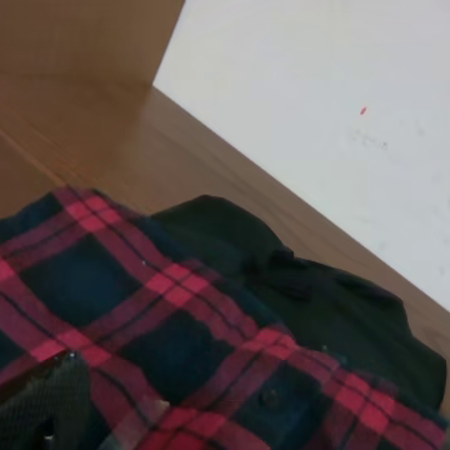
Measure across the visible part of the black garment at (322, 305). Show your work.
Physical size: about 32.4 cm
Endpoints: (159, 213), (445, 375)
Apparent size = sqrt((445 - 159)^2 + (375 - 213)^2) = 329 px
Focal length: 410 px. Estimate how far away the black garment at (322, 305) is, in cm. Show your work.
Distance = focal length * physical size / apparent size = 410 * 32.4 / 329 = 40.4 cm
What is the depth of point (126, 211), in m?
0.30
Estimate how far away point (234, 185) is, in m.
0.57
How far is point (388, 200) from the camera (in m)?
0.60
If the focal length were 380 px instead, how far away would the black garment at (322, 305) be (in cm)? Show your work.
Distance = focal length * physical size / apparent size = 380 * 32.4 / 329 = 37.4 cm
